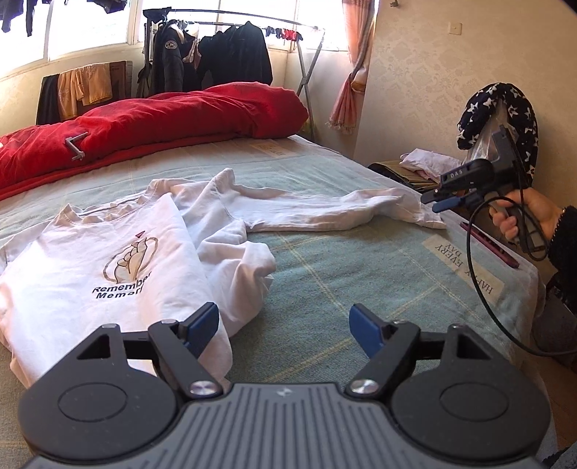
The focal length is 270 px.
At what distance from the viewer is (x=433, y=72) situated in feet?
4.076

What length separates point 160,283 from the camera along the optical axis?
7.71 inches

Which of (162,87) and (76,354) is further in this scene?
(162,87)

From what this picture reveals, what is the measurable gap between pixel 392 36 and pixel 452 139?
81.4 cm

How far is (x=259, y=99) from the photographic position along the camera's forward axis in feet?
2.754

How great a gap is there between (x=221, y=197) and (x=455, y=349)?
1.384 feet

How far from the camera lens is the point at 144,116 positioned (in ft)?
2.056

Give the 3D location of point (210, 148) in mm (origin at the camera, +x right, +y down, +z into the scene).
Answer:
(-218, -243, 722)

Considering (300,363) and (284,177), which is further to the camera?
(284,177)

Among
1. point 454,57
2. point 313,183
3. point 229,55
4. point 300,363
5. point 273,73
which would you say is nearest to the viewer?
point 300,363

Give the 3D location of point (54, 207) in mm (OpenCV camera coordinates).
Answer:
(-464, -58, 394)

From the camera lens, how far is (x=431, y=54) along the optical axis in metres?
1.200

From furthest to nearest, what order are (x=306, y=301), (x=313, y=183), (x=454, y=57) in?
1. (x=454, y=57)
2. (x=313, y=183)
3. (x=306, y=301)

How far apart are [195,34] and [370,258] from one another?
170.6cm

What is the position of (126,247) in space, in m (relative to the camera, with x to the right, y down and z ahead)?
(-0.205, 0.016, 0.304)

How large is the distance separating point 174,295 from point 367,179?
1.857 feet

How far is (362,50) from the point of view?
5.138ft

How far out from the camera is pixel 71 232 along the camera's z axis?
0.328 m

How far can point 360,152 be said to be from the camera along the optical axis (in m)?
1.894

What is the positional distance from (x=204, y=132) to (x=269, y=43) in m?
2.161

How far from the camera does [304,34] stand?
2.065 m

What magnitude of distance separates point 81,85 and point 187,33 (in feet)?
2.388

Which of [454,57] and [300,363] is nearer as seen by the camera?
[300,363]
